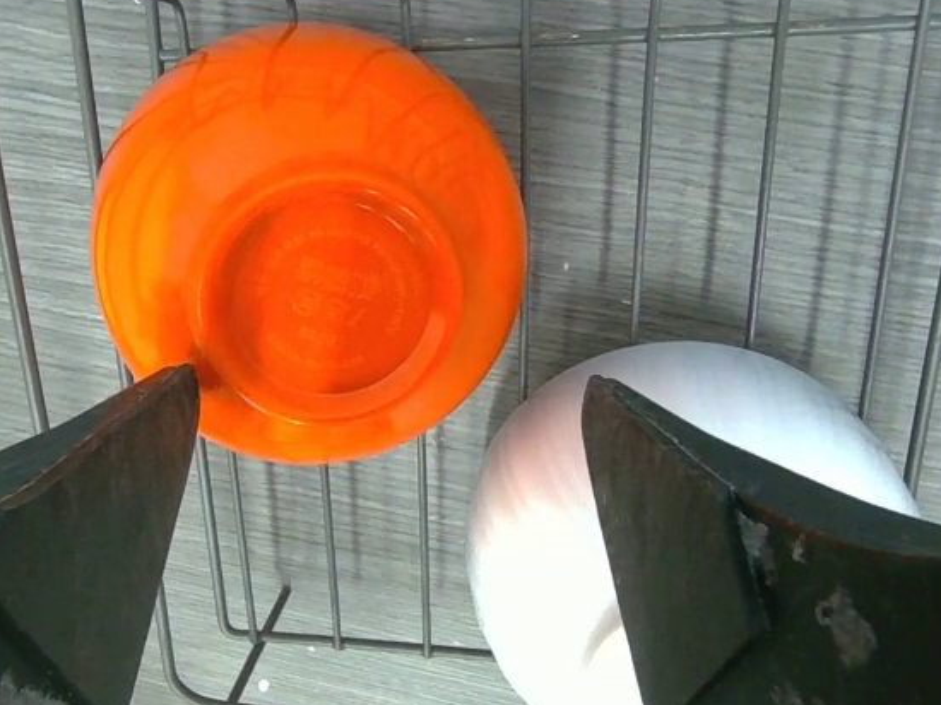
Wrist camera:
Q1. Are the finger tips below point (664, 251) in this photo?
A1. yes

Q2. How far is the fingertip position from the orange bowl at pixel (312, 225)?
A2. roughly 36 mm

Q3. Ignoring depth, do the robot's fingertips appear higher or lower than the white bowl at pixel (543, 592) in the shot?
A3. higher

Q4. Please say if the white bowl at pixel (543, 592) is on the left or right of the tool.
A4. right

